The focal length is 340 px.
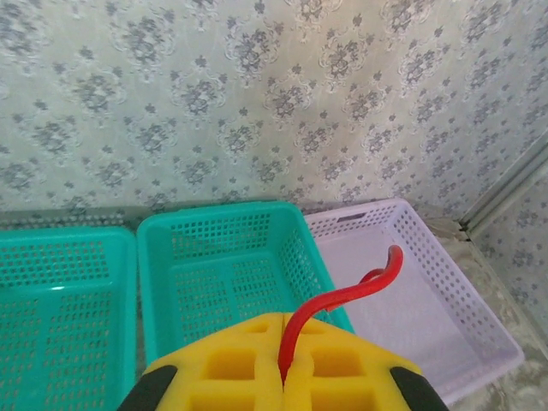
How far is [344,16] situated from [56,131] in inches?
14.45

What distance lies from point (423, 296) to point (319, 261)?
0.854 feet

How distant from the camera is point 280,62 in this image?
1.323 ft

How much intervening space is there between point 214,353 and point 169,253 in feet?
1.670

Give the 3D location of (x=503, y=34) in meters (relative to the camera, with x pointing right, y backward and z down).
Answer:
(0.303, -0.446, -0.230)

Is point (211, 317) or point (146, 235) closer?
point (146, 235)

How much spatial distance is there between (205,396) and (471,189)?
810mm

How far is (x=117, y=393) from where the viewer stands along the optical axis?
1.437ft

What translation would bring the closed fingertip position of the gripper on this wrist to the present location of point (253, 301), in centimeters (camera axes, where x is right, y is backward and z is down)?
(-4.2, -46.9, 12.5)

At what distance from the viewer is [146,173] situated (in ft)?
1.595

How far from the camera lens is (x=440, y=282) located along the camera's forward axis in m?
0.631

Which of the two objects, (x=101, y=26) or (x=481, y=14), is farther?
(x=481, y=14)

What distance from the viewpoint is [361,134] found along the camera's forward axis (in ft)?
1.731

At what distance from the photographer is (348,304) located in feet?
1.953

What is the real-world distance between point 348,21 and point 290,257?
362 millimetres

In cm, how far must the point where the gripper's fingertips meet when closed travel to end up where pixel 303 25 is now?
37.0

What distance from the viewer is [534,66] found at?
50.2 cm

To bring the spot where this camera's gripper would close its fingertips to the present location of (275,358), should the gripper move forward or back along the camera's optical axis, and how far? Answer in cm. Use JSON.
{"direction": "back", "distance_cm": 2.7}

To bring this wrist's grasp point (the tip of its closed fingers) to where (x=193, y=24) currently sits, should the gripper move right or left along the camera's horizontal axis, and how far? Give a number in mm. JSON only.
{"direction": "left", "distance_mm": 89}

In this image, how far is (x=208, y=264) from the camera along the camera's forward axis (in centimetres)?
58.9

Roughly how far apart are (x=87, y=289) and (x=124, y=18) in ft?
1.296

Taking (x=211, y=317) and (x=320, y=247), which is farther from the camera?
(x=320, y=247)

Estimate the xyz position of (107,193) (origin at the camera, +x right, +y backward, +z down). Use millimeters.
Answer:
(-254, -496, -19)

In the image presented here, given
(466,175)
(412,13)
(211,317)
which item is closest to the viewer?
(412,13)

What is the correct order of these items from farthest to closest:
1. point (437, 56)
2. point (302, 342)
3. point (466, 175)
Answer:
point (466, 175)
point (437, 56)
point (302, 342)

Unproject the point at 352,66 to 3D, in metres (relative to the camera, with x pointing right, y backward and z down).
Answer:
(0.095, -0.430, -0.180)

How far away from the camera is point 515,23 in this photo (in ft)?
1.433
